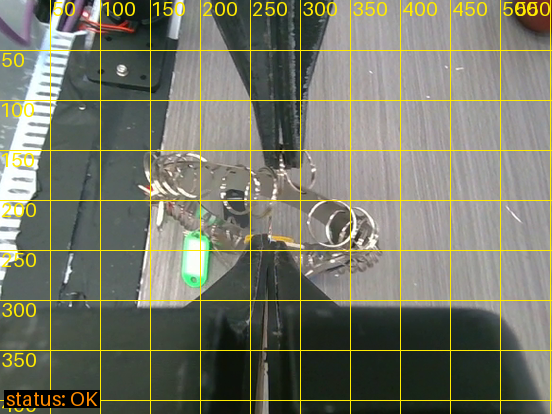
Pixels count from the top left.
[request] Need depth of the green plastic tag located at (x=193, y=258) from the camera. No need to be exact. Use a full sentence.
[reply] In this image, the depth of the green plastic tag located at (x=193, y=258) is roughly 0.31 m.
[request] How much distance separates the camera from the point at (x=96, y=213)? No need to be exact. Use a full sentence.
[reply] The distance from the camera to the point at (x=96, y=213) is 0.32 m.
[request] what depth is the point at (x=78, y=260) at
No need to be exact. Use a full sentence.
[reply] The range from the camera to the point at (x=78, y=260) is 0.31 m.
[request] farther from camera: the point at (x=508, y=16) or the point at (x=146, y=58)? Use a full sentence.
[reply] When the point at (x=508, y=16) and the point at (x=146, y=58) are compared by camera distance, the farther is the point at (x=508, y=16).
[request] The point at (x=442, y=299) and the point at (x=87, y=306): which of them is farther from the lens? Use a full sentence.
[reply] Of the two, the point at (x=442, y=299) and the point at (x=87, y=306), the farther is the point at (x=442, y=299).
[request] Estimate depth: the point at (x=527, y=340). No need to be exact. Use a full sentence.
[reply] From the lens, the point at (x=527, y=340) is about 0.35 m away.
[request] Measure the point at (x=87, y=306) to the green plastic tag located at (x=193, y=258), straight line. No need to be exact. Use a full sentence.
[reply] The direct distance between the point at (x=87, y=306) and the green plastic tag located at (x=193, y=258) works out to 0.09 m.
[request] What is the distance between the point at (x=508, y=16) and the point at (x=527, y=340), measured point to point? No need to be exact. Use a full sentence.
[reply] The point at (x=508, y=16) and the point at (x=527, y=340) sit about 0.41 m from each other.
